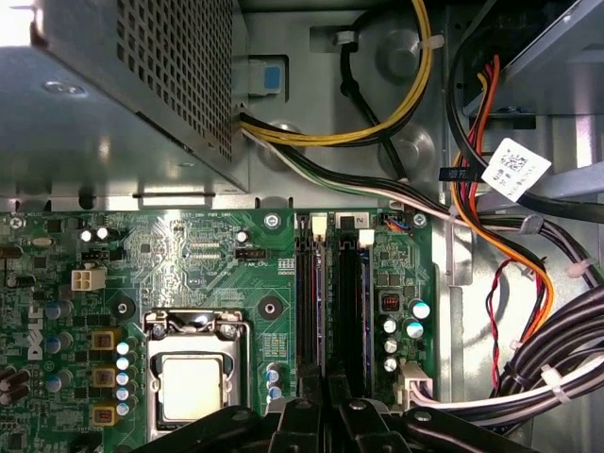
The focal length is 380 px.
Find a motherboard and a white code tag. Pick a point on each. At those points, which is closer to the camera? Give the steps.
Motherboard: at (204, 254), depth ≈ 18.8 cm
White code tag: at (515, 168), depth ≈ 10.3 cm
Compare the depths: 10.3 < 18.8
Answer: white code tag
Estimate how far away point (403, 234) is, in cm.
18.3
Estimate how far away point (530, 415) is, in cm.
11.8
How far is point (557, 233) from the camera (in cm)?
14.8
